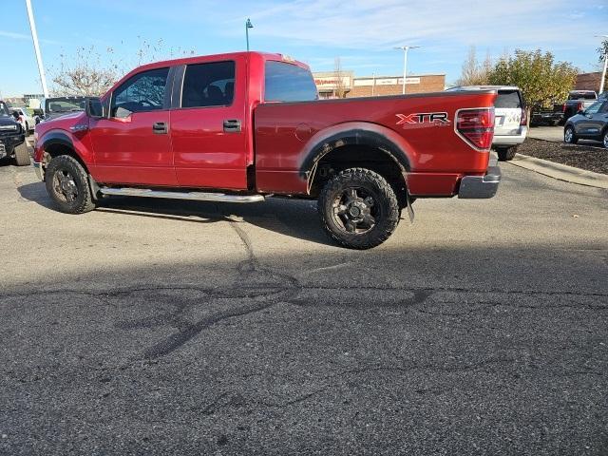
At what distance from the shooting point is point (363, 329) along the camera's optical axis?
3340 mm

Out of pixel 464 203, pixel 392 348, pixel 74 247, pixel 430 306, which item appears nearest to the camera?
pixel 392 348

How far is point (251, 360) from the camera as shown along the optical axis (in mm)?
2967

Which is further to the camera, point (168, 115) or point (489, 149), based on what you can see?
point (168, 115)

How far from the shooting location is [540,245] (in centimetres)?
523

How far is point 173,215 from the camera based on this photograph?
6.84 meters

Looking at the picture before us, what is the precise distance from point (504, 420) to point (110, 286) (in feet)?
10.8

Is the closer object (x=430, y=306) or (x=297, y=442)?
(x=297, y=442)

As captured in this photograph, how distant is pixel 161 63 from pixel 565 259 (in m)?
5.15

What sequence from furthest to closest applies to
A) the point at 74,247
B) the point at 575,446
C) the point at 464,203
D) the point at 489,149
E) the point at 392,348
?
the point at 464,203
the point at 74,247
the point at 489,149
the point at 392,348
the point at 575,446

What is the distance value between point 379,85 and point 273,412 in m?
69.6

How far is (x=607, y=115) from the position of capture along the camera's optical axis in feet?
45.7

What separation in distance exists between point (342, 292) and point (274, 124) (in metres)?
2.09

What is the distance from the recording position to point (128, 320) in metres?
3.52

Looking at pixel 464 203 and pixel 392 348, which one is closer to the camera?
pixel 392 348

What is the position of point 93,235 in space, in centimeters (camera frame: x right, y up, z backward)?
(-262, -9, -589)

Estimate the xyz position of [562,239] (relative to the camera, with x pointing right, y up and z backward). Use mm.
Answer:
(2981, -137, -5453)

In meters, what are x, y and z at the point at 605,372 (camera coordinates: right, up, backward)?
(1.77, -0.85, -2.79)

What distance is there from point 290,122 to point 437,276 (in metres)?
2.18

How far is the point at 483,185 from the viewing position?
4570mm

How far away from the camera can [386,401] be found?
256 centimetres

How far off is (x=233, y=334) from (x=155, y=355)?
0.53m

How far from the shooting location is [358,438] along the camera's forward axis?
228cm
